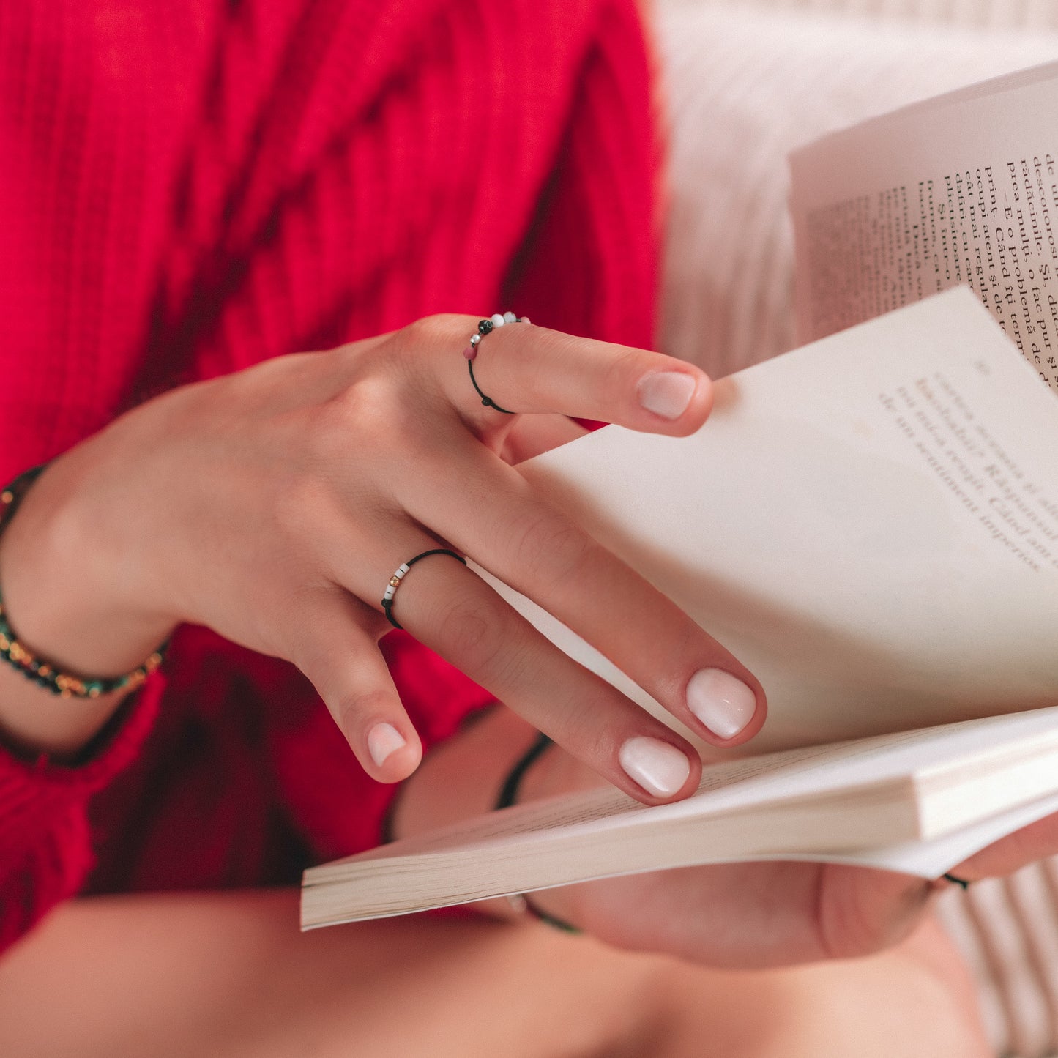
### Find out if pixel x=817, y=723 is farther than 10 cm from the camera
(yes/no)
Yes.

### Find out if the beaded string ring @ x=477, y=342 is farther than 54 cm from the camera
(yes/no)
No.

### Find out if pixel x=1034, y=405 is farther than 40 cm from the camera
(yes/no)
No.

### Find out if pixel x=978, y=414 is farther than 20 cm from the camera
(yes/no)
Yes.

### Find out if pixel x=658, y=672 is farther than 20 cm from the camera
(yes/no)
Yes.

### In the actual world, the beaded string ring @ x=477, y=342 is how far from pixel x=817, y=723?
~0.115 m.

